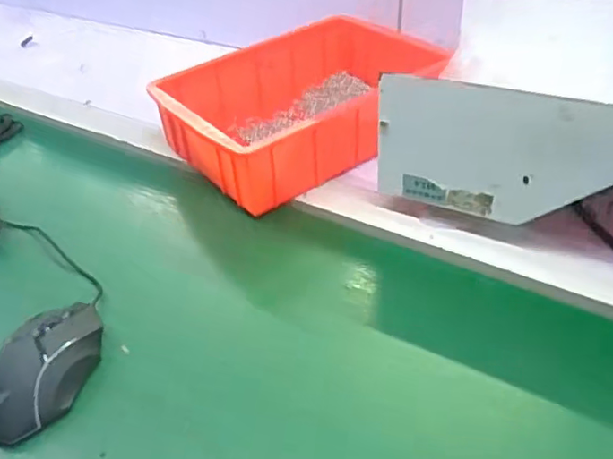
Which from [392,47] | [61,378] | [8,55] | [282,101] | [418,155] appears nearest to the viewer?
[61,378]

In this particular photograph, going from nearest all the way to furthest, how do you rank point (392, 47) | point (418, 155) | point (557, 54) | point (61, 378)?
1. point (61, 378)
2. point (418, 155)
3. point (557, 54)
4. point (392, 47)

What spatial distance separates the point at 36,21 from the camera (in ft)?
3.497

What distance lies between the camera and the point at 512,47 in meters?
0.617

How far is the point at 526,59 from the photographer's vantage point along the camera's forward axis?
0.614 metres

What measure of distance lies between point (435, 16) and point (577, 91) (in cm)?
21.9

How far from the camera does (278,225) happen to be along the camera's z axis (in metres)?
0.596

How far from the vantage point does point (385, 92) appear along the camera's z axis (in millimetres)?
492

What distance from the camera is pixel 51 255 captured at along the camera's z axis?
1.881 ft

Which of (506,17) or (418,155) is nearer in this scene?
(418,155)

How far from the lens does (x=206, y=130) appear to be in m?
0.560

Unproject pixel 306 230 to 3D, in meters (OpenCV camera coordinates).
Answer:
(-0.001, 0.001, 0.588)

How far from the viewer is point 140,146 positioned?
717mm

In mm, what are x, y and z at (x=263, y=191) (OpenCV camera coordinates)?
(-43, -38, 567)

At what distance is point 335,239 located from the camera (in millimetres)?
574

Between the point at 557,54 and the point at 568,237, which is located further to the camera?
the point at 557,54

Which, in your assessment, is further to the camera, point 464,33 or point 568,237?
point 464,33

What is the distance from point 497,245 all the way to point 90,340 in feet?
1.207

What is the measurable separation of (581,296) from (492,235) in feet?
0.304

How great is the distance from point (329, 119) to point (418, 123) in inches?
4.11

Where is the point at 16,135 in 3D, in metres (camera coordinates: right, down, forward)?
(-0.385, -0.125, 0.742)

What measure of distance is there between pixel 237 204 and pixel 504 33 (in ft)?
1.086

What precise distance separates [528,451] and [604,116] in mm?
279
